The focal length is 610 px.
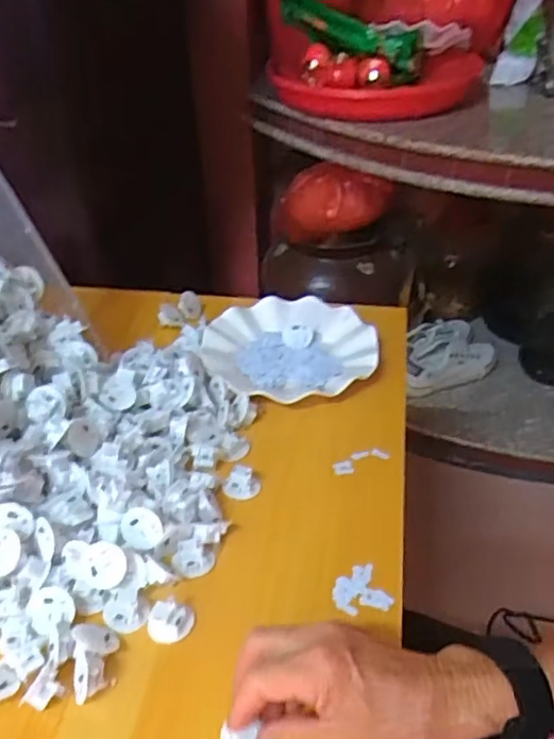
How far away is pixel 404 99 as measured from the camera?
1010 millimetres

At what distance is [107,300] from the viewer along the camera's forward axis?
2.682ft

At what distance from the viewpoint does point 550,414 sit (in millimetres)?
1265

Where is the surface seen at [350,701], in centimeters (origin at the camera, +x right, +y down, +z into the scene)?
(3.8, 17.0, 28.9)

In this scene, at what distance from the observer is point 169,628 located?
402 mm

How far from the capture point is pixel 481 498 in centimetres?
118.0

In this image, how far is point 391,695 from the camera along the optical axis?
11.37 inches

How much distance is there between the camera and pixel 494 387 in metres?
1.358

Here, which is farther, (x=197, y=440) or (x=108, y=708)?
(x=197, y=440)

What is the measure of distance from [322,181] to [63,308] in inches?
28.97

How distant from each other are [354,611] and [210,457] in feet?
0.623

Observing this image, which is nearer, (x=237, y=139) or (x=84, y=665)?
(x=84, y=665)

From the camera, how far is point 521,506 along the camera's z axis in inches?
46.17

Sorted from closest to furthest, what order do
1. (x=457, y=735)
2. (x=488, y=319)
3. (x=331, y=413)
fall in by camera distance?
(x=457, y=735), (x=331, y=413), (x=488, y=319)

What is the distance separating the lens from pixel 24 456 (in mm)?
470

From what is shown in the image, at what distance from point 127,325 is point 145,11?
2.000 ft

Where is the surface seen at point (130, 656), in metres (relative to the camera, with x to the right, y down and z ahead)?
(-0.102, 0.199, 0.396)

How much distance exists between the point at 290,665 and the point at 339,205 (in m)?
1.014

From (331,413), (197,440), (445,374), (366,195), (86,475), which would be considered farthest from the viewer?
(445,374)

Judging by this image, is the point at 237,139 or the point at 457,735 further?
the point at 237,139

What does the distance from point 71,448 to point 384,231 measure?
3.048ft

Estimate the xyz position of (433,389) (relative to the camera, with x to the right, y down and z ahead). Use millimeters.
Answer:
(338, 51, 1332)

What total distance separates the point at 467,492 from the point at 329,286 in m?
0.499
